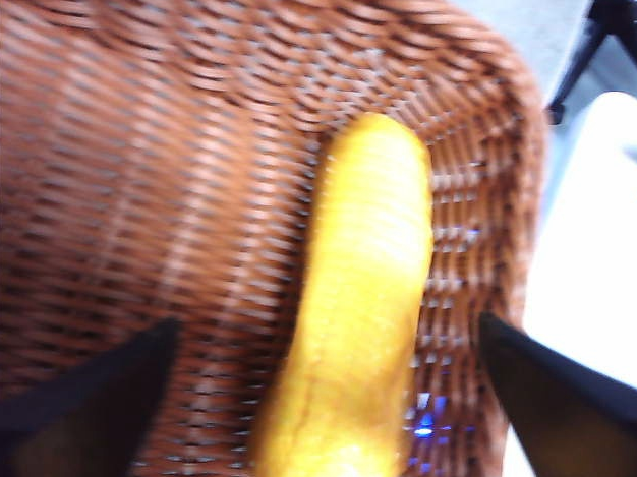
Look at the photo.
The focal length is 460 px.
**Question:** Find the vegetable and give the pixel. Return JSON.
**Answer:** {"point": [367, 297]}

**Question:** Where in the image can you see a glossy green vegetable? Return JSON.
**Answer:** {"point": null}

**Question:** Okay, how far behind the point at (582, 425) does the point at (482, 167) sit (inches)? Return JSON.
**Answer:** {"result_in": 3.7}

